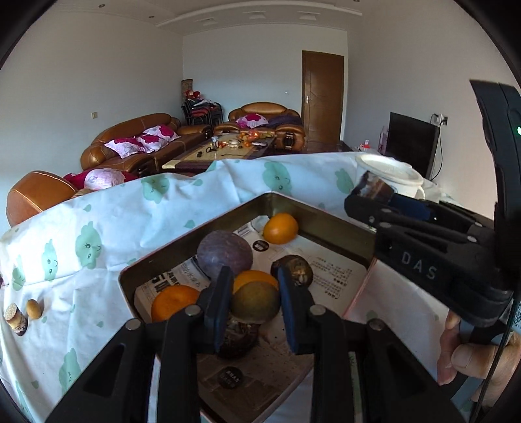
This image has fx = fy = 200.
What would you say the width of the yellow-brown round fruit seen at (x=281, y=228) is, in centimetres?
3.9 cm
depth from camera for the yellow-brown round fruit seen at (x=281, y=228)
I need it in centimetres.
21.4 cm
